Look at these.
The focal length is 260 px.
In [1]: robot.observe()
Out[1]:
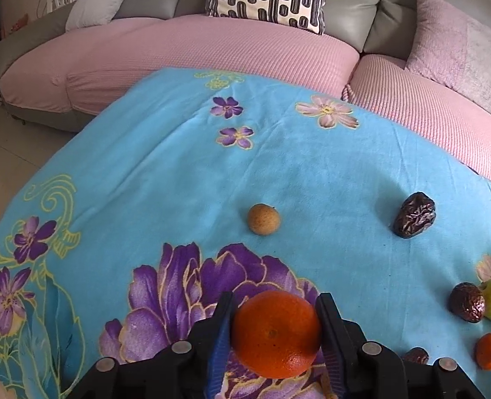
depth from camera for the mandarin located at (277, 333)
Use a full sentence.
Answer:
The z-distance from the camera to the mandarin located at (277, 333) is 8.7 centimetres.
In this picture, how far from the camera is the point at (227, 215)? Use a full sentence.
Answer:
The camera depth at the point at (227, 215) is 21.9 centimetres.
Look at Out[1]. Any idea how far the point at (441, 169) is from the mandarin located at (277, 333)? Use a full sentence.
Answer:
The Euclidean distance from the point at (441, 169) to the mandarin located at (277, 333) measures 34.0 centimetres.
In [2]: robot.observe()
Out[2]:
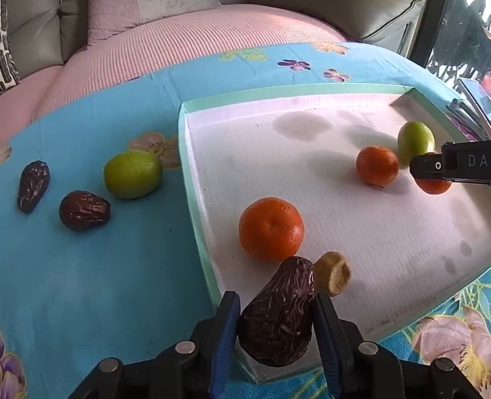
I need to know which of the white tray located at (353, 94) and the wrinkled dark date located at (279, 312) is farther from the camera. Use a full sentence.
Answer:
For the white tray located at (353, 94) versus the wrinkled dark date located at (279, 312), the deeper object is the white tray.
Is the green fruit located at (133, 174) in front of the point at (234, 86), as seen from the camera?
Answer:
yes
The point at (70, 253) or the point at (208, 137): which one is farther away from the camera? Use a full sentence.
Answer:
Of the point at (70, 253) and the point at (208, 137), the more remote from the camera is the point at (208, 137).
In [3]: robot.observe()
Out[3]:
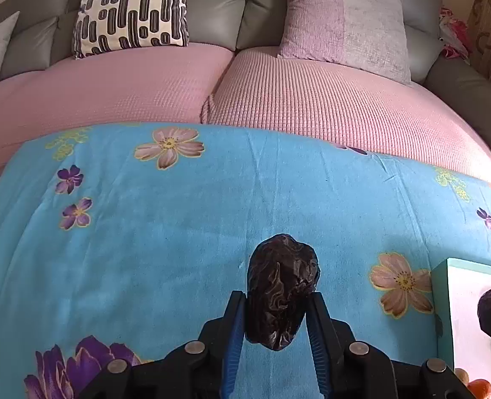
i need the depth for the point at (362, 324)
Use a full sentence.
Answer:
The distance between the lens and the point at (362, 324) is 18.8 centimetres.
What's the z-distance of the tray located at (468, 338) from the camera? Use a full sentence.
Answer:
Seen from the camera, the tray located at (468, 338) lies at a depth of 16.5 centimetres.
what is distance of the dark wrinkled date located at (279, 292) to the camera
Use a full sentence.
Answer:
The photo places the dark wrinkled date located at (279, 292) at a depth of 10.8 centimetres.
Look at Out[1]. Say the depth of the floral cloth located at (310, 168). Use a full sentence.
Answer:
The estimated depth of the floral cloth located at (310, 168) from the camera is 26.2 centimetres.
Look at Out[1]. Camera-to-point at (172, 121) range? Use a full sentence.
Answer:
The point at (172, 121) has a depth from the camera of 29.7 centimetres.
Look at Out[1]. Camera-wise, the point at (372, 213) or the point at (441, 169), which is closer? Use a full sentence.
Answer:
Comparing the point at (372, 213) with the point at (441, 169), the nearer to the camera is the point at (372, 213).
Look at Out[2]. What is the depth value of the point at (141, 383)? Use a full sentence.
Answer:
From where the picture was taken, the point at (141, 383) is about 6.2 centimetres away.
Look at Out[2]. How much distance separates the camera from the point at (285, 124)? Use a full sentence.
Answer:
The range from the camera to the point at (285, 124) is 25.1 centimetres.
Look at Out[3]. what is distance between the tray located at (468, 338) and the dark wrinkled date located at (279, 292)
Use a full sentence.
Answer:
The distance separating the tray located at (468, 338) and the dark wrinkled date located at (279, 292) is roughly 24.4 centimetres.
